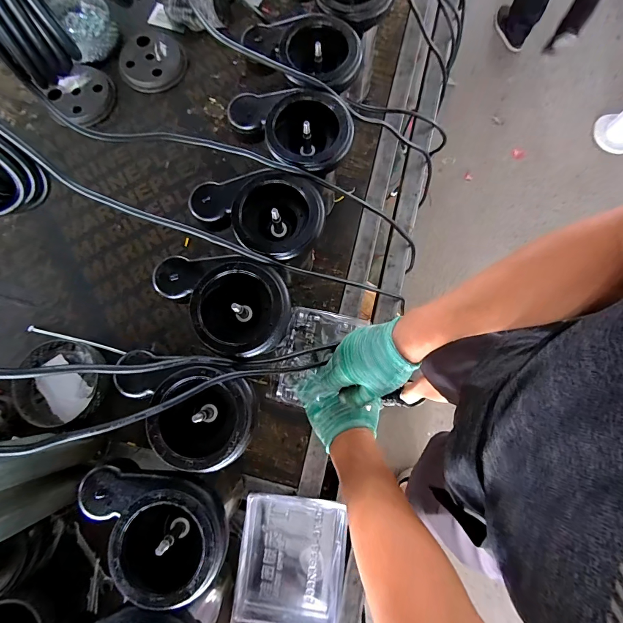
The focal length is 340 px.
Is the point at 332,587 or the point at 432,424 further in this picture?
the point at 432,424

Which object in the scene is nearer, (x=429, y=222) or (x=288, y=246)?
(x=288, y=246)

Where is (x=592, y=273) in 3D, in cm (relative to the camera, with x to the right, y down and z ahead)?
(27.5, -3.7, 32.9)

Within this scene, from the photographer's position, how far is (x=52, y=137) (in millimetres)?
644

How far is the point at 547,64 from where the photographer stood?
4.970 ft

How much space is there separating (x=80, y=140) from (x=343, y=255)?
1.811 ft

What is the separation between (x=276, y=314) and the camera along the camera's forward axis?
1.286 ft

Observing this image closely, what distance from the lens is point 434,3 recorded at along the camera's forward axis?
64.3 cm

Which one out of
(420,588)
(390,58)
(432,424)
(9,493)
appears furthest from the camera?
(432,424)

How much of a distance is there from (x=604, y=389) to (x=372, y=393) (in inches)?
8.57

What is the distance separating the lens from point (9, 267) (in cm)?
61.3

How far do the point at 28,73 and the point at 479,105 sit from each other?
5.812 ft

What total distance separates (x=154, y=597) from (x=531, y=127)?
78.75 inches

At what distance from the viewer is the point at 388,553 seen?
12.60 inches

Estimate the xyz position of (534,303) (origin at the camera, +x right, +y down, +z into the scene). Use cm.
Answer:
(23.7, -0.9, 35.6)

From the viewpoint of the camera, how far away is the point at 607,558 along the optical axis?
8.01 inches

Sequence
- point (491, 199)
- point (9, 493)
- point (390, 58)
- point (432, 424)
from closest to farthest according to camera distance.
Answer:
1. point (9, 493)
2. point (390, 58)
3. point (432, 424)
4. point (491, 199)

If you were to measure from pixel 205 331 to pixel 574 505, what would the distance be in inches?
14.50

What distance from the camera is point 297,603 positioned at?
19.53 inches

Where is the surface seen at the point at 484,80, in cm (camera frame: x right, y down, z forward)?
(78.5, -104.9, 152.3)

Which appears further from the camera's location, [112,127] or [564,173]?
[564,173]

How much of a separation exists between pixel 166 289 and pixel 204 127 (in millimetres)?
412

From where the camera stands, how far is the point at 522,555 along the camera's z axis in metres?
0.284
